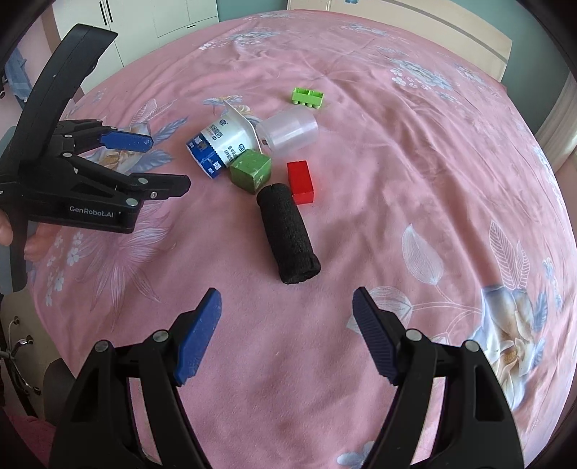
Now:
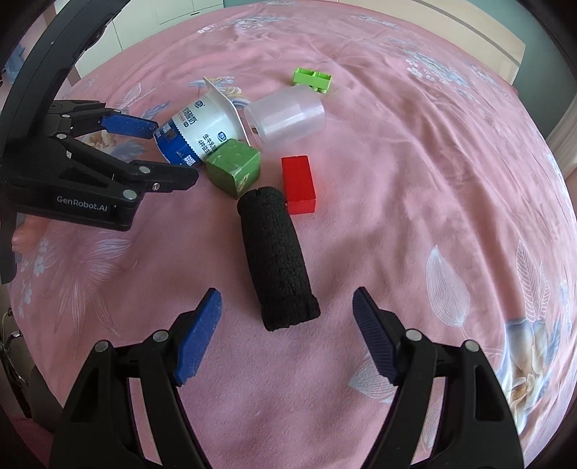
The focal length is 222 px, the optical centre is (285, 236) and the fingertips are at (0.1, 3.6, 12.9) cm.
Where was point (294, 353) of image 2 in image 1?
[303, 301]
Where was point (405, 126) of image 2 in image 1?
[386, 132]
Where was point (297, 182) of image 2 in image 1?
[299, 180]
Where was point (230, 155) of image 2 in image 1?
[249, 161]
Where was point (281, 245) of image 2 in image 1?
[291, 221]
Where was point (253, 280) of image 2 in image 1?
[271, 248]
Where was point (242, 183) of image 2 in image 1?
[258, 182]
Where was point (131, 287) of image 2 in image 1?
[170, 264]
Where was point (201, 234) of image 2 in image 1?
[228, 220]
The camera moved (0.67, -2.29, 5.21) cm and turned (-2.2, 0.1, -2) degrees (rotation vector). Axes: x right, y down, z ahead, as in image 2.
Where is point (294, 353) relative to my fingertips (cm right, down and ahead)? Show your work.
Same point in image 1: (303, 301)
Lens distortion: too large to triangulate
Estimated depth ≈ 11.6 cm
Right of the camera ≈ 0.5 cm
Down from the camera ≈ 6.8 cm
Offset = (right, down, depth) − fingertips = (0.5, 6.8, 11.6) − (0.1, 3.6, 12.9) = (0.4, 3.2, -1.3) cm
Would closing now pinch that exact spot? no
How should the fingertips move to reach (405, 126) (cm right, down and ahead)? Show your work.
Same point in image 1: (386, 132)
Lens distortion: too large to triangulate
Estimated depth ≈ 21.0 cm
Right of the camera ≈ 14.0 cm
Down from the camera ≈ -12.9 cm
Offset = (right, down, depth) − fingertips = (14.0, -12.9, 21.0) − (0.1, 3.6, 12.9) = (13.9, -16.5, 8.1) cm
Would closing now pinch that exact spot? no
